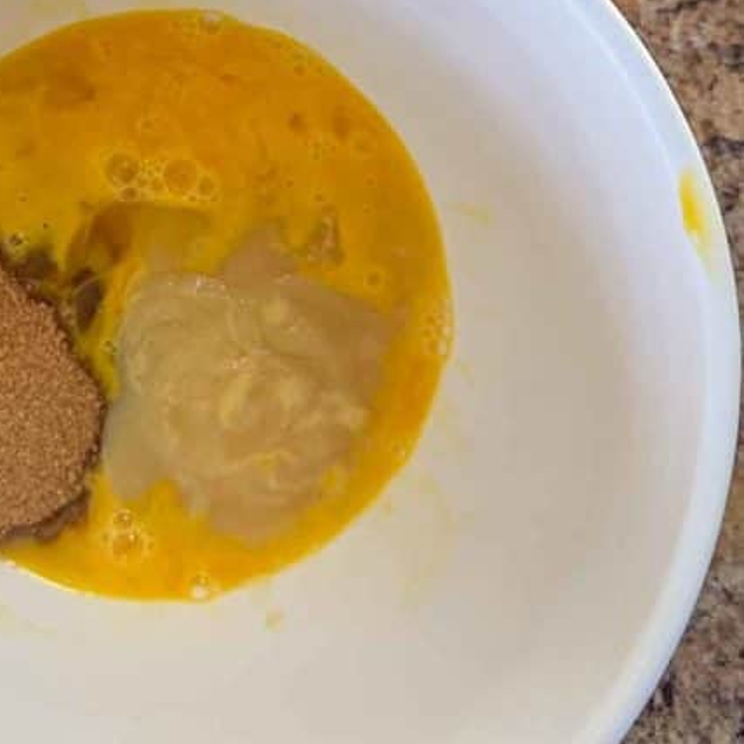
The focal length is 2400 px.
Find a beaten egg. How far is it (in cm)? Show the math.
Pixel: (205, 282)
Edge pixels: (103, 21), (306, 550)
Size in pixels = √((306 - 103)² + (550 - 21)²) = 567 px
Physical size ≈ 12.2 cm
Distance = focal length × physical size / size in pixels = 2400 × 12.2 / 567 = 51.6 cm
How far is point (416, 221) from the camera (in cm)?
51.6
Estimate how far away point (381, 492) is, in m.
0.511
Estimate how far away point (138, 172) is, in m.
0.521
